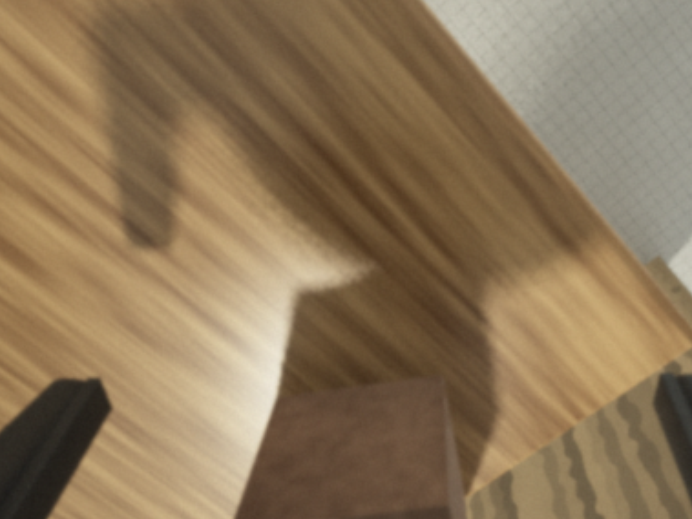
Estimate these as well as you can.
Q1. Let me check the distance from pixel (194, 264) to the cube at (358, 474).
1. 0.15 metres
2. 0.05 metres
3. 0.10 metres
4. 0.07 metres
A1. 2

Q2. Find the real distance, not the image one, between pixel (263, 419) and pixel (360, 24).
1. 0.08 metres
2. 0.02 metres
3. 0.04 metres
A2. 1

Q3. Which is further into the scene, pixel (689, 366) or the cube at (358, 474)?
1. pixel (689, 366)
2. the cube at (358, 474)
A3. 1

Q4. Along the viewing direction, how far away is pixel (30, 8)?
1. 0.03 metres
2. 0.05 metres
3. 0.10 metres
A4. 3

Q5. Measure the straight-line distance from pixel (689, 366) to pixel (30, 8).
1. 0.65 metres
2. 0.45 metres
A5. 1

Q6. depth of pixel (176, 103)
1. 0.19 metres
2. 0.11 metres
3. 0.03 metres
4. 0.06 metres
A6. 2

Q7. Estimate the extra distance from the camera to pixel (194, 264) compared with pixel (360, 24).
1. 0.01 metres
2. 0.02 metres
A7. 2

